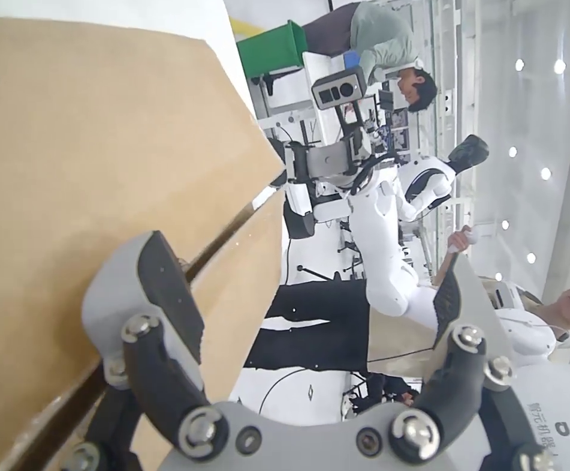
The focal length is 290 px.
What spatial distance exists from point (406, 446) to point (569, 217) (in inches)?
243.09

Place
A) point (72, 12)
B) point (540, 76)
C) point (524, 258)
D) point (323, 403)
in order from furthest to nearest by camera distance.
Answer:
1. point (524, 258)
2. point (540, 76)
3. point (323, 403)
4. point (72, 12)

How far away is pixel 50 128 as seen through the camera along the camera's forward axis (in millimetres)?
106

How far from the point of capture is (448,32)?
15.814 feet

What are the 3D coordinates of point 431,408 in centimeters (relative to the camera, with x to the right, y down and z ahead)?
(3.2, 3.9, 5.9)

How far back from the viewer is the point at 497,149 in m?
5.152

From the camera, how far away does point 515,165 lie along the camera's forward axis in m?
5.078

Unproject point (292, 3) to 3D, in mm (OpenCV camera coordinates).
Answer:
(69, -2688, 3256)

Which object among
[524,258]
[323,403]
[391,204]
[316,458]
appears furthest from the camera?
[524,258]

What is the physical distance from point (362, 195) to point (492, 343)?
41.2 cm

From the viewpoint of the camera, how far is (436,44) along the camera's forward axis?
5009 millimetres

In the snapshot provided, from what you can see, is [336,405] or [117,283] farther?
[336,405]

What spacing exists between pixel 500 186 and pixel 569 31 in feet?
9.098

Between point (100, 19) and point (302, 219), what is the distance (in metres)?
1.764

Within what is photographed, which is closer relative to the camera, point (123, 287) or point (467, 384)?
point (467, 384)

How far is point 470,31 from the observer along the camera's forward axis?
456.1 cm

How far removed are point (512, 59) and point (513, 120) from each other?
1047 millimetres

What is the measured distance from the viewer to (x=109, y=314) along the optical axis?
0.081 meters

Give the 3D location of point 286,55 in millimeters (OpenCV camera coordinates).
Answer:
(8, -1097, 1734)

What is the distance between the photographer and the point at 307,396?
107.38 inches

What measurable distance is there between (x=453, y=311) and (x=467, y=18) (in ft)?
21.536

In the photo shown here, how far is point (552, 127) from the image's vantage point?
405.3 cm

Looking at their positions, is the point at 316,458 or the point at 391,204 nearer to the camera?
the point at 316,458
